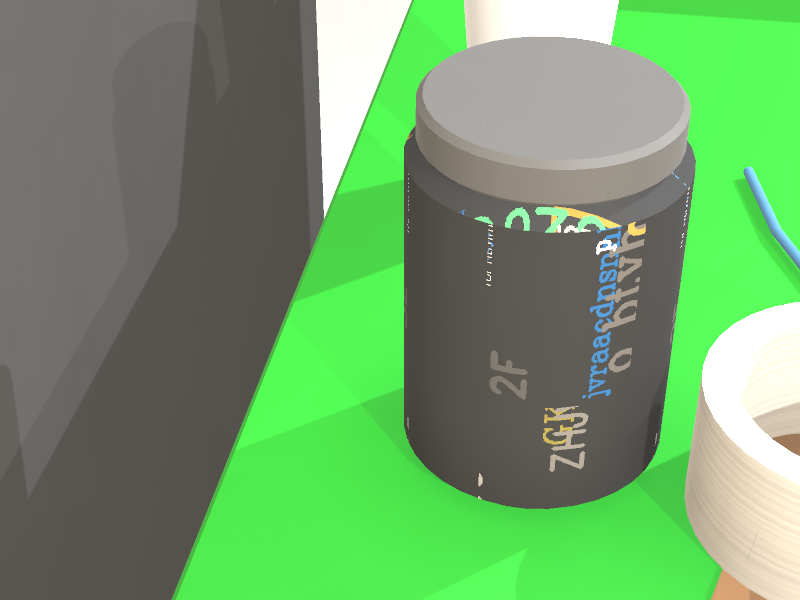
<question>What's the distance between the jar @ (542, 267) and the surface at (160, 115)? Tell me briefly.</question>
<answer>Roughly 40.2 cm.</answer>
<question>What's the distance between the surface at (528, 397) and the surface at (413, 380)? Tell me briefly.</question>
<answer>Roughly 4.6 cm.</answer>
<question>What's the distance between the surface at (519, 64) and the surface at (507, 463)? Tell me briefly.</question>
<answer>Roughly 12.2 cm.</answer>
